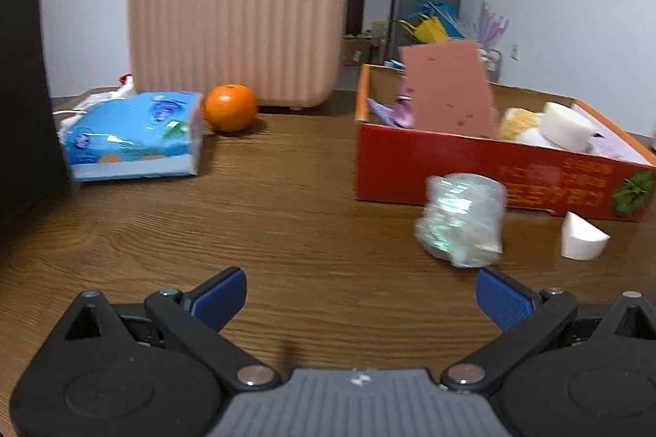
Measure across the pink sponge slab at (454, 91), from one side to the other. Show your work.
Real size: about 6.8 cm
Edge pixels: (411, 99), (489, 86)
Apparent size = sqrt((489 - 411)^2 + (99 - 86)^2) = 79 px
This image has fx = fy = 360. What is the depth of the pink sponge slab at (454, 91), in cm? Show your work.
Depth = focal length * real size / apparent size = 360 * 6.8 / 79 = 31.0 cm
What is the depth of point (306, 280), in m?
0.226
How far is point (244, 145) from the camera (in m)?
0.384
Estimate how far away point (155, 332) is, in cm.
8.1
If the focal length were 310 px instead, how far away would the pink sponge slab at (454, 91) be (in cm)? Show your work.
Depth = focal length * real size / apparent size = 310 * 6.8 / 79 = 26.7 cm
